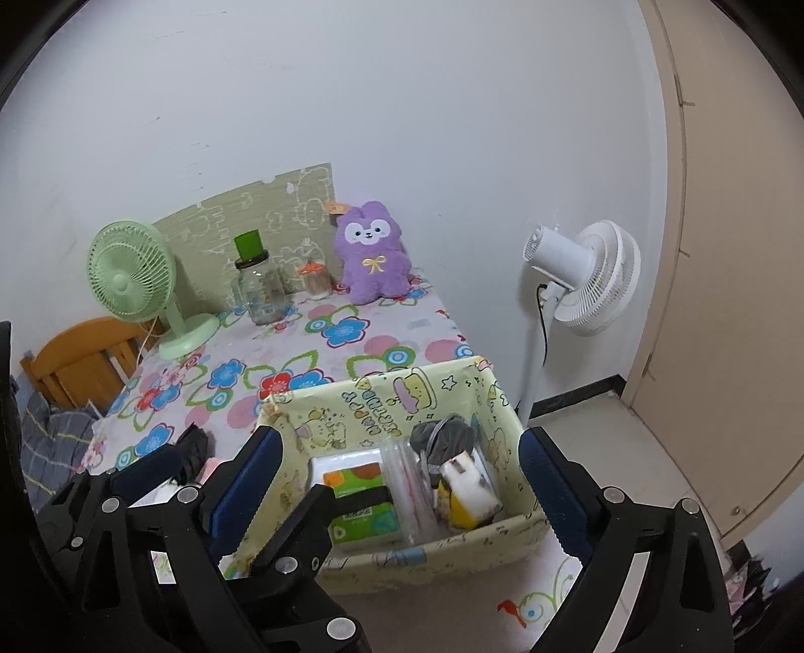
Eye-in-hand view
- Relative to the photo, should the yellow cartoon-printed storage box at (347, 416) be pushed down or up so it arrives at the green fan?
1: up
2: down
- 1
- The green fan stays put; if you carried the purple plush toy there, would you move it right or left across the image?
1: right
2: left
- 2
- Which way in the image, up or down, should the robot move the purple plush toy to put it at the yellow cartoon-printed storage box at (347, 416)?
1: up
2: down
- 2
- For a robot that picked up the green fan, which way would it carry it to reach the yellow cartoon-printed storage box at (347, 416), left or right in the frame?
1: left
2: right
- 2
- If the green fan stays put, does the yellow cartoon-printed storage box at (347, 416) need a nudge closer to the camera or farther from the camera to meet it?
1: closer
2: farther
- 2
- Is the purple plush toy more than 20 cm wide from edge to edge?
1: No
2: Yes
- 1
